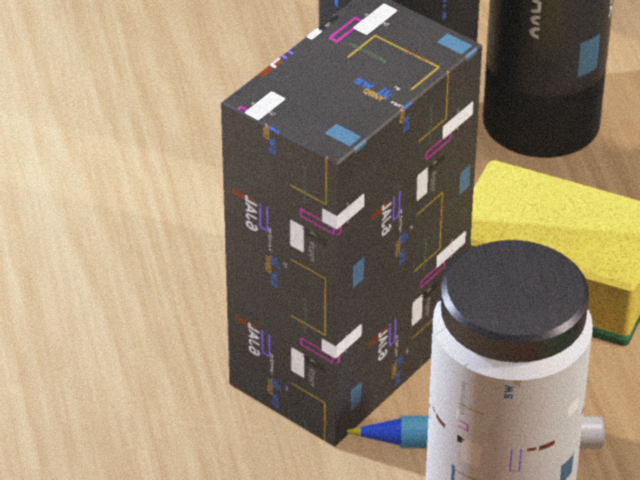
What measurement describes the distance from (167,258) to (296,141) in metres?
0.21

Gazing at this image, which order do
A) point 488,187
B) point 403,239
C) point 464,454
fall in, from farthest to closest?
point 488,187, point 403,239, point 464,454

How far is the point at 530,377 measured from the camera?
98.8 centimetres

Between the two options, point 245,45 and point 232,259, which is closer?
point 232,259

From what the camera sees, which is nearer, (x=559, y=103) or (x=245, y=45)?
(x=559, y=103)

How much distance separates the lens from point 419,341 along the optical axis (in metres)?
1.16

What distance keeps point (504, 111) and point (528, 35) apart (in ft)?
0.18

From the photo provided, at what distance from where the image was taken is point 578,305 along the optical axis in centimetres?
98.9

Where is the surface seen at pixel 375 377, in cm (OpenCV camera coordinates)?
(2.5, 6.1, 113.6)

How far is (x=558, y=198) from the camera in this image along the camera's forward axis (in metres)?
1.20

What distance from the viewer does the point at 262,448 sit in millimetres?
1135

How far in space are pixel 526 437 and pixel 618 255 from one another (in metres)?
0.18

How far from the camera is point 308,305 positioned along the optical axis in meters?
1.09

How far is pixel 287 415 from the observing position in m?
1.15

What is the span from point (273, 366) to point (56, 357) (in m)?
0.11

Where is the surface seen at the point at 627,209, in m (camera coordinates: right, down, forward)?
(0.143, -0.014, 1.193)

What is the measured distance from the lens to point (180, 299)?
1.20 metres
